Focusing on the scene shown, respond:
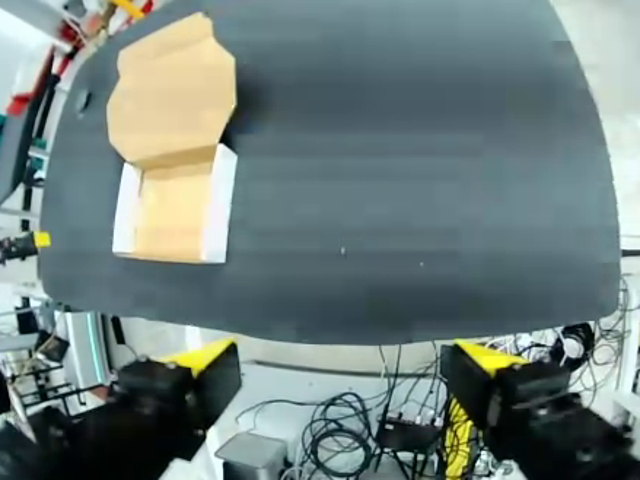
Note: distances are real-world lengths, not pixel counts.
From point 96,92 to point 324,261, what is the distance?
2.354ft

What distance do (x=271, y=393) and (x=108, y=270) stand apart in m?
0.814

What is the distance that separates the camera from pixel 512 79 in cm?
28.8

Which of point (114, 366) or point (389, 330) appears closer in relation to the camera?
point (389, 330)

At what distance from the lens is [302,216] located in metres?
0.353

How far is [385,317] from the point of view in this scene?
12.48 inches

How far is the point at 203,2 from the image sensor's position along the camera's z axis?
0.462 meters

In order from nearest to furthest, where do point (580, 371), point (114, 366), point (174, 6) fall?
point (174, 6), point (580, 371), point (114, 366)

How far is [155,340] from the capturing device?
1373 millimetres

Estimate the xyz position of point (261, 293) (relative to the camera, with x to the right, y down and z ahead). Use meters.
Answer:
(-0.071, 0.065, 0.361)

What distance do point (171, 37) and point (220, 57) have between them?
0.321ft

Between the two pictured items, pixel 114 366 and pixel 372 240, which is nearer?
pixel 372 240

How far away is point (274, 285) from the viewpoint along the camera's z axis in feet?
1.170

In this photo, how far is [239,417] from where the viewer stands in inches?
42.77

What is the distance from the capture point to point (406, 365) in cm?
97.8

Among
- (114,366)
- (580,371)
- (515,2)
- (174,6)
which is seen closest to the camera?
(515,2)

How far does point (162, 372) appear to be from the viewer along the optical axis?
0.073 m

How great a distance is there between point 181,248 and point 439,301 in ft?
1.118

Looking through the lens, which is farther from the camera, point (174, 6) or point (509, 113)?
point (174, 6)

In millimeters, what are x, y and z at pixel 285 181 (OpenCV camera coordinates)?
(-43, -70, 363)

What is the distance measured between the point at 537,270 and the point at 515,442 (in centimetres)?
28.8

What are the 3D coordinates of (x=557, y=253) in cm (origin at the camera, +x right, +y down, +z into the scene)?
(26.2, 1.7, 26.4)

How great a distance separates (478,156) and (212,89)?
32.3 cm
